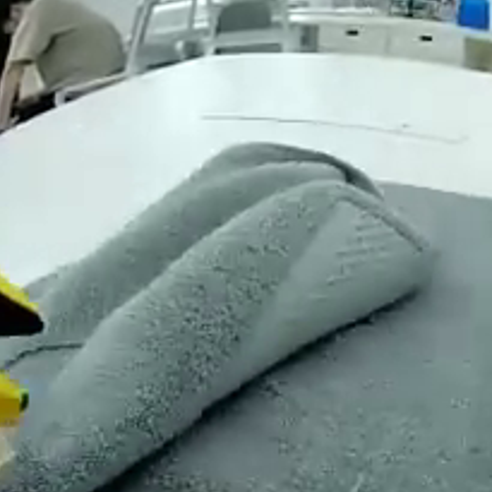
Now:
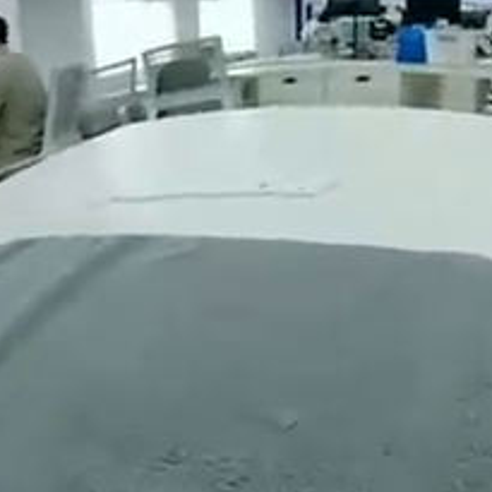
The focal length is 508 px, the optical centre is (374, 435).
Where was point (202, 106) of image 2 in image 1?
[262, 48]
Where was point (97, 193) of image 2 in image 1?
[224, 111]
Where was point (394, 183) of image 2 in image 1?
out of view
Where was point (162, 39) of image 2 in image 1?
out of view
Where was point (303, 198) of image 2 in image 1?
[447, 144]
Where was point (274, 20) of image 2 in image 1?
out of view
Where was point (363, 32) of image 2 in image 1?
out of view
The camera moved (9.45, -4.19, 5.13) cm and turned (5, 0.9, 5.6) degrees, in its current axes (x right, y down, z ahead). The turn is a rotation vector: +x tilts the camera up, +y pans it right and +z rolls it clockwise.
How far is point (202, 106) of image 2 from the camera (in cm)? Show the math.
Same point in image 1: (262, 48)
Lens distortion: too large to triangulate
Depth ≈ 212.6 cm
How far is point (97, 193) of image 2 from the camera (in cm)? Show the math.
Same point in image 1: (224, 111)
Lens distortion: too large to triangulate
Depth ≈ 45.8 cm
